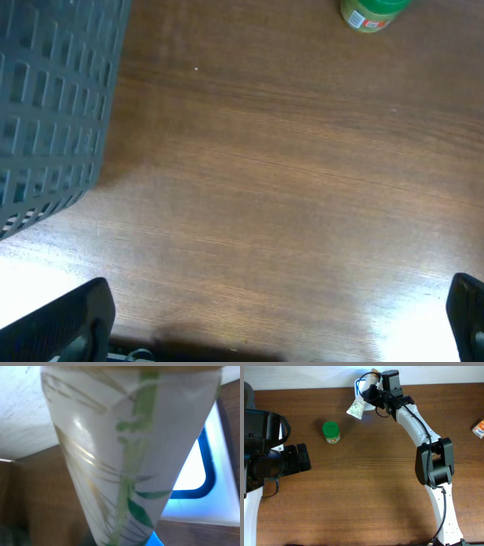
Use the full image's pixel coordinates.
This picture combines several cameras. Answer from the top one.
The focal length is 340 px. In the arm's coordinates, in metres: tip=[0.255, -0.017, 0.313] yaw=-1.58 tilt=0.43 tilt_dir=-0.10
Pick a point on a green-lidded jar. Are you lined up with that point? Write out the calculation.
Green-lidded jar: at (375, 5)
Going straight down, the gripper lands at: (271, 195)
Gap right in the image ~ 0.104 m
Gap up in the image ~ 0.203 m
Image right, in the arm's axes = (cos(yaw), sin(yaw)) = (cos(-1.58), sin(-1.58)) = (-0.009, -1.000)
Image up, in the arm's axes = (-sin(yaw), cos(yaw)) = (1.000, -0.009)
Move = gap right * image right + gap up * image up = 0.104 * (-0.009, -1.000) + 0.203 * (1.000, -0.009) = (0.202, -0.106) m
Target = tip + move = (0.255, -0.017) + (0.202, -0.106) = (0.457, -0.123) m
Distance to move = sqrt(0.202**2 + (-0.106)**2) = 0.228 m
Lined up (within 0.02 m)? 0.228 >= 0.02, so no
